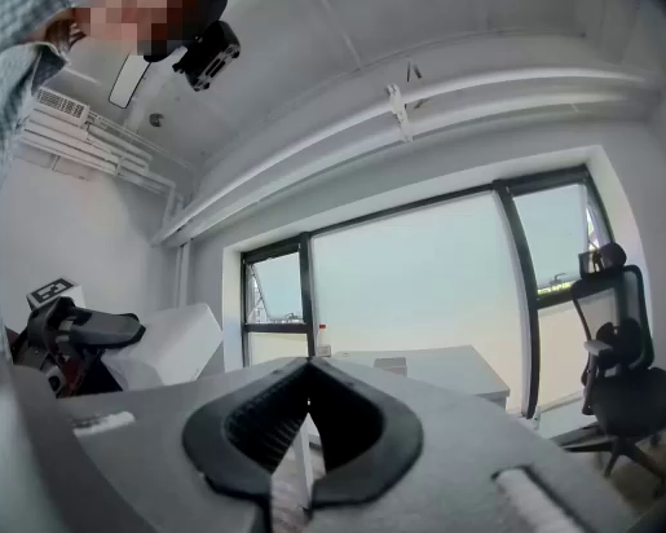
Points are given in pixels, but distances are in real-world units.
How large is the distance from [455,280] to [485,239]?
352 mm

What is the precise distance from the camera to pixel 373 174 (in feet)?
4.06

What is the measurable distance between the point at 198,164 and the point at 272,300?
2255mm

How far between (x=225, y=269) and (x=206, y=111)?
5.826 ft

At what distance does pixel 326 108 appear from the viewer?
1.38 meters

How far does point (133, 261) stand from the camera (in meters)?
1.61

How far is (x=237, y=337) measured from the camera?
5.912ft

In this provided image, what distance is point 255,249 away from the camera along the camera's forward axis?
1.98m

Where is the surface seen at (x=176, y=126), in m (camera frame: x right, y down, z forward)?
(-1.772, -1.633, 1.531)

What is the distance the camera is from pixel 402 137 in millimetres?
979

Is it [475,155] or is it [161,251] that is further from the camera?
[161,251]

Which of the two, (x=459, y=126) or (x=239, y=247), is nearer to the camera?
(x=459, y=126)

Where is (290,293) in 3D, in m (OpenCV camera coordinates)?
(-0.401, 0.254, 1.812)

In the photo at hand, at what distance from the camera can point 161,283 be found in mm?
1888

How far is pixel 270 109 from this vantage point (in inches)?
66.66

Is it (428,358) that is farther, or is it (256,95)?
(256,95)

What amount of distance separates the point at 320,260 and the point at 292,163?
83.3 cm

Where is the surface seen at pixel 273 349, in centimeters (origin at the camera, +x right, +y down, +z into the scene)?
(-56.1, 81.3, 175.8)

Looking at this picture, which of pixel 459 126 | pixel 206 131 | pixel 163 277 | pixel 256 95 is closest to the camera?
pixel 459 126

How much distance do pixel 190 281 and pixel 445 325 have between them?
2.57 m

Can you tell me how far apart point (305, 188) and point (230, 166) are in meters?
1.13

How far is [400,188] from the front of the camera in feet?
3.79

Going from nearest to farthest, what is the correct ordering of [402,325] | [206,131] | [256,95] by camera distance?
[402,325] < [256,95] < [206,131]
